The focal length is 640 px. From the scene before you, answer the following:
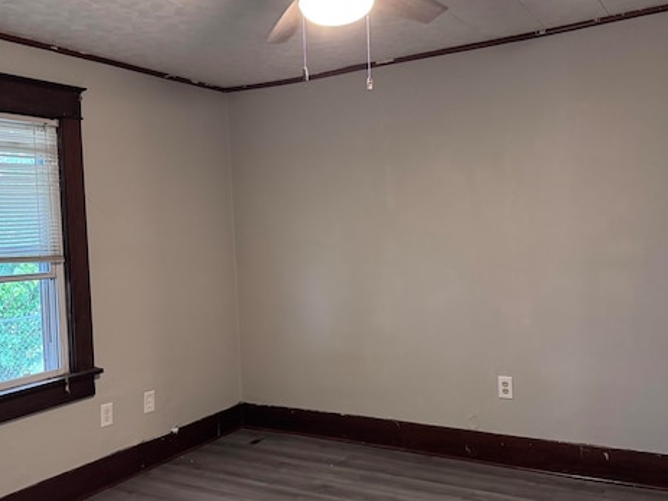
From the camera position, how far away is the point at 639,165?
3105mm

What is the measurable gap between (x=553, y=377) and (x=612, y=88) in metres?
1.49

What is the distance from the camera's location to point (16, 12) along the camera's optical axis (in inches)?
108

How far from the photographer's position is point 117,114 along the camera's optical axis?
3590 millimetres

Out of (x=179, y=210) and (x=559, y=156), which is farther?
(x=179, y=210)

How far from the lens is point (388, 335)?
152 inches

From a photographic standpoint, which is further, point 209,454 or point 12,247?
point 209,454

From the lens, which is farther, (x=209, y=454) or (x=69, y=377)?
(x=209, y=454)

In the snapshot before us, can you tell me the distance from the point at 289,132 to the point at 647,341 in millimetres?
2431

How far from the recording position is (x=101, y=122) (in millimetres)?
3498

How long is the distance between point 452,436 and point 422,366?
1.41 ft

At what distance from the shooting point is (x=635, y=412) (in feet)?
10.4

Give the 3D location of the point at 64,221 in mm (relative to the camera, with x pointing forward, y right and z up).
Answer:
(3283, -1371, 146)

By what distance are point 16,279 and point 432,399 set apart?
2.30 meters

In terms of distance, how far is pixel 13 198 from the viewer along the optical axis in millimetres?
3070

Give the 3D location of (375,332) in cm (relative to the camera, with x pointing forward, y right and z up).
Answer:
(391, 26, -50)

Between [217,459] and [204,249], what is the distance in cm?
131

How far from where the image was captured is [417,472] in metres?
3.46

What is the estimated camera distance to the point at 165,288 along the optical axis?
12.7 feet

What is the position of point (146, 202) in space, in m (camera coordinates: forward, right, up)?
(3.76, -1.09, 0.28)

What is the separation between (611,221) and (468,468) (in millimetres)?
1509
